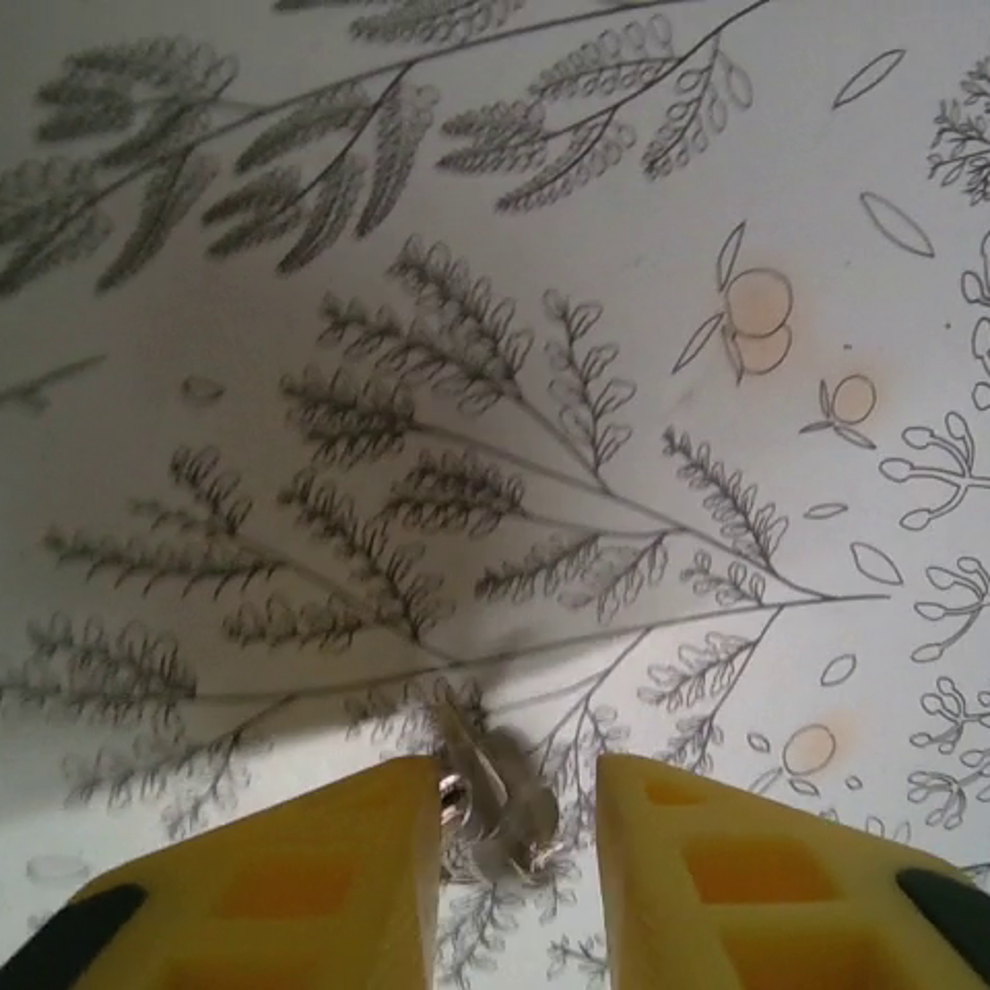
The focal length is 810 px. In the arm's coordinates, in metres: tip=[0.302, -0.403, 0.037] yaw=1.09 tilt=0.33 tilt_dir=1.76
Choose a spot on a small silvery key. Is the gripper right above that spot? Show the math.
Small silvery key: pixel (489, 784)
Going straight down, the gripper lands at: (485, 719)
Offset right in the image ≈ 0.001 m
Offset up in the image ≈ -0.011 m
Image right, in the arm's axes = (cos(yaw), sin(yaw)) = (cos(1.09), sin(1.09)) = (0.462, 0.887)
Image up, in the arm's axes = (-sin(yaw), cos(yaw)) = (-0.887, 0.462)
Move = offset right * image right + offset up * image up = 0.001 * (0.462, 0.887) + (-0.011) * (-0.887, 0.462) = (0.010, -0.004) m
New position = tip + move = (0.302, -0.403) + (0.010, -0.004) = (0.312, -0.407) m
Distance to move = sqrt(0.010^2 + (-0.004)^2) = 0.011 m
Lined up (within 0.02 m)? 0.011 < 0.02, so yes
